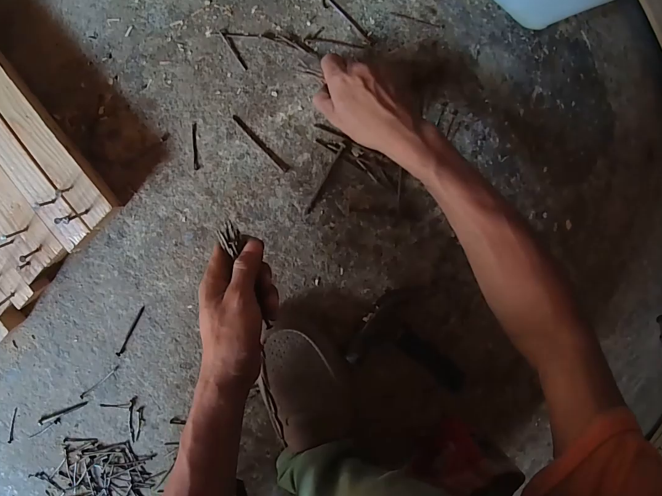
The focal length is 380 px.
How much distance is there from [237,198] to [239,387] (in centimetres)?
21.5

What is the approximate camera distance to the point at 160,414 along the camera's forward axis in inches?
17.02

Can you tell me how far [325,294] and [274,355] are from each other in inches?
3.81

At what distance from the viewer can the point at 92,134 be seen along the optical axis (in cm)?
36.1

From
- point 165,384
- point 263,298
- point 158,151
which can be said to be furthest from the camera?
point 165,384

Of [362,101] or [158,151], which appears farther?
[158,151]

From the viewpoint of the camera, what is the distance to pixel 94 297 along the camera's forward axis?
0.391m

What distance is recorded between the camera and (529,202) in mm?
511

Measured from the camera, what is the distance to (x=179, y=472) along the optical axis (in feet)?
0.837

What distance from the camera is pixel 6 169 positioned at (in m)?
0.298

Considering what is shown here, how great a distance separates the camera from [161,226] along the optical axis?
397mm

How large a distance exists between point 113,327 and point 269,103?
0.329 m

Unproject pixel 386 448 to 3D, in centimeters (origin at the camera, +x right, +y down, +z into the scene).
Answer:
(8.9, 27.1, 46.9)

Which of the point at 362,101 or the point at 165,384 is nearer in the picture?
the point at 362,101

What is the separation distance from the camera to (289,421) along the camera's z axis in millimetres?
392

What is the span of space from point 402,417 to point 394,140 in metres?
0.356

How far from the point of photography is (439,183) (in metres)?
0.326

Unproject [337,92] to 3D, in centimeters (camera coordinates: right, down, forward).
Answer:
(1.2, -15.2, 35.2)

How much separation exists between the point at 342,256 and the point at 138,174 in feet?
0.839

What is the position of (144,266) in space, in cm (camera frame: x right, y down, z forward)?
(-21.5, 1.8, 40.1)

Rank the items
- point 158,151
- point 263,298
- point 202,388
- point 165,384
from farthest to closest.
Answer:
point 165,384, point 158,151, point 263,298, point 202,388

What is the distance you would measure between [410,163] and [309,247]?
16.3 centimetres

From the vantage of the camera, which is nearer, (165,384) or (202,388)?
(202,388)
